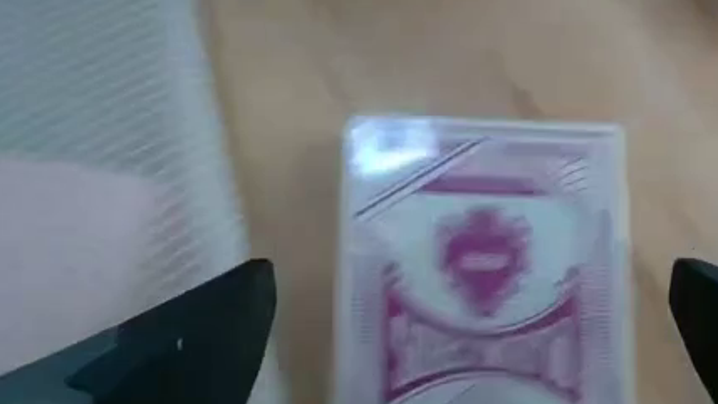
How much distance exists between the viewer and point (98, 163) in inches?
5.77

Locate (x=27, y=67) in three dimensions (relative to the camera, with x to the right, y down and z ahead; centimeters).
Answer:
(-8.7, -3.6, 15.4)

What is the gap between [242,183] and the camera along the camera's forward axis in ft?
0.477

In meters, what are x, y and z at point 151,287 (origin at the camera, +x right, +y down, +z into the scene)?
(-0.049, 0.021, 0.138)

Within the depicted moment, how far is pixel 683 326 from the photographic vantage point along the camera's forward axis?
95 mm

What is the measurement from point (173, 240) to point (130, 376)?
7.9 centimetres

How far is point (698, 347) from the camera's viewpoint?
0.090 meters

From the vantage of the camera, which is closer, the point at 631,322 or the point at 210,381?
the point at 210,381

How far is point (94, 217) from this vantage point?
0.143 metres

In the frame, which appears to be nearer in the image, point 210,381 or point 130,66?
point 210,381

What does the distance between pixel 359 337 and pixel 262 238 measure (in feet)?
0.120

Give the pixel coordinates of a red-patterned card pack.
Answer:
(480, 304)

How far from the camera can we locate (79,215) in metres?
0.143

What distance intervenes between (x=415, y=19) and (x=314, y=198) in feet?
0.192

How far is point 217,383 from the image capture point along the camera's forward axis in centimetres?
8.7

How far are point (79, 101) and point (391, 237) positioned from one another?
91 millimetres

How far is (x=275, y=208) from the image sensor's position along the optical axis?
5.66 inches
